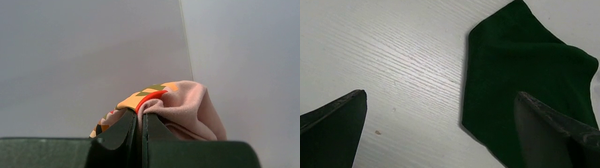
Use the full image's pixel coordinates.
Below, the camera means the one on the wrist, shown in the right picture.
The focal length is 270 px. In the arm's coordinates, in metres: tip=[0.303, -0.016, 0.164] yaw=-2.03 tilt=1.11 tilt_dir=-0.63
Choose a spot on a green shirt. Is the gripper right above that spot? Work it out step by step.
Green shirt: pixel (524, 72)
Where the gripper would land: (399, 108)
Offset right in the picture ≈ 0.155 m
Offset up in the picture ≈ 0.049 m
Picture right, in the arm's axes = (cos(yaw), sin(yaw)) = (cos(-2.03), sin(-2.03)) = (-0.443, -0.896)
Picture up, in the arm's axes = (-sin(yaw), cos(yaw)) = (0.896, -0.443)
Move = offset right × picture right + offset up × picture up = 0.155 × (-0.443, -0.896) + 0.049 × (0.896, -0.443) = (-0.025, -0.161) m
Target = tip + move = (0.303, -0.016) + (-0.025, -0.161) = (0.278, -0.177) m
Length of the move = √((-0.025)² + (-0.161)²) = 0.163 m
Lined up (within 0.02 m)? 0.163 ≥ 0.02, so no
